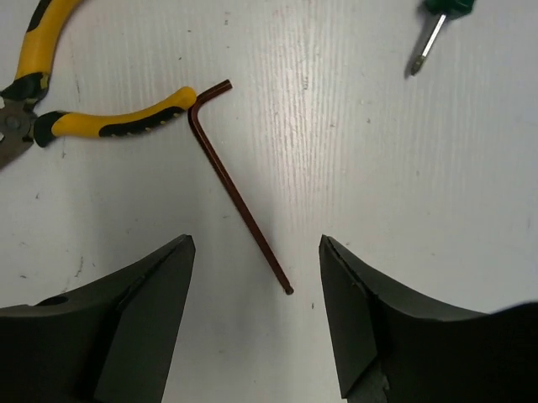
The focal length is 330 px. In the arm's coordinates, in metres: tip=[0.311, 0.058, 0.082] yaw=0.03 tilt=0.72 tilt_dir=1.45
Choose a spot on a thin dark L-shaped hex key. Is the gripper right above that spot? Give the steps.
Thin dark L-shaped hex key: pixel (239, 197)
Where the gripper would land: (246, 212)
Error right in the image ≈ -0.004 m
Error up in the image ≈ 0.010 m
Image right, in the arm's axes = (cos(yaw), sin(yaw)) = (cos(0.03), sin(0.03)) = (1.000, 0.030)
Image up, in the arm's axes = (-sin(yaw), cos(yaw)) = (-0.030, 1.000)
Move = error right × image right + error up × image up = -0.004 × (1.000, 0.030) + 0.010 × (-0.030, 1.000) = (-0.004, 0.010) m
Goal = tip + move = (0.311, 0.058) + (-0.004, 0.010) = (0.307, 0.068) m
Distance to move = √((-0.004)² + 0.010²) = 0.011 m
Lined up (within 0.02 m)? 0.011 < 0.02, so yes
